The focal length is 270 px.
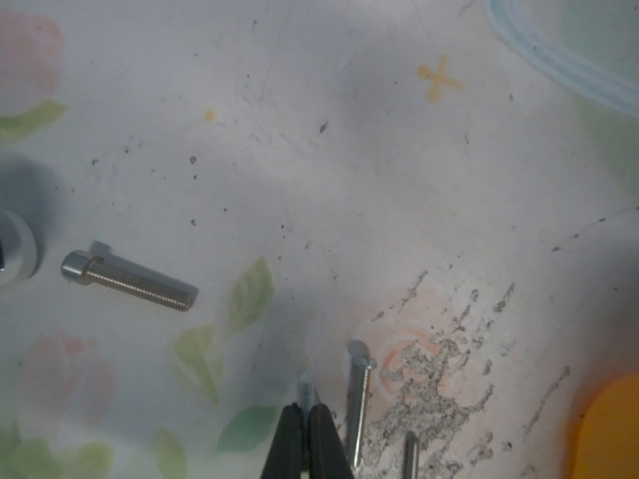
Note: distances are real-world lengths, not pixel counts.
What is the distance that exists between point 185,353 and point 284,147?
9.5cm

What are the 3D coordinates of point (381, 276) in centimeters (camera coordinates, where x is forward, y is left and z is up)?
(12.4, -2.8, -1.7)

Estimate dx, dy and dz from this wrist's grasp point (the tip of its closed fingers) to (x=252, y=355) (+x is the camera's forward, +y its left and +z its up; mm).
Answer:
(20, 24, 9)

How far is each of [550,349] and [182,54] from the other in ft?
0.705

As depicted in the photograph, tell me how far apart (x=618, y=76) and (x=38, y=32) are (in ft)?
0.916

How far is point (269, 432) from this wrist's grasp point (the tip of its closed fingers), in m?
0.032

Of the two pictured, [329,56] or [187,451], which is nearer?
[187,451]

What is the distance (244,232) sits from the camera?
0.384 feet

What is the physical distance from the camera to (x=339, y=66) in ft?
0.436

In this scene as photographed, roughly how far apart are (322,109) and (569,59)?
0.438ft

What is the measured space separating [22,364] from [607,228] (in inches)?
10.75

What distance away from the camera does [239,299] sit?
0.372 feet

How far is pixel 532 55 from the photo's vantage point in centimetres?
14.9

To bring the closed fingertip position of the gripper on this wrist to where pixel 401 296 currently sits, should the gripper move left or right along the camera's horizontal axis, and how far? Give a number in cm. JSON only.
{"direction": "right", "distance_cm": 4.3}

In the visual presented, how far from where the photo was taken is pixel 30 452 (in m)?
0.094

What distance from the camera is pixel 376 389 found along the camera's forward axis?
0.388ft

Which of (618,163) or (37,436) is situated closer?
(37,436)

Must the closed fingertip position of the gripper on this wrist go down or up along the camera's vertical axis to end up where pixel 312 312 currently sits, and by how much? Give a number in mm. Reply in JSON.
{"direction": "up", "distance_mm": 25}

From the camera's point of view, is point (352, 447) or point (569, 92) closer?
point (352, 447)

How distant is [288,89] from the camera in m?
0.128

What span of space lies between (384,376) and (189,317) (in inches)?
3.51

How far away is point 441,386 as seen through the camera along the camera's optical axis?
0.123m

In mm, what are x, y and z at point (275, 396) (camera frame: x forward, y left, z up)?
(111, 19, -64)

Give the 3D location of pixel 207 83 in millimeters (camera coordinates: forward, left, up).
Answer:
(122, 51, 65)

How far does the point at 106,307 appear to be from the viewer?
0.105m
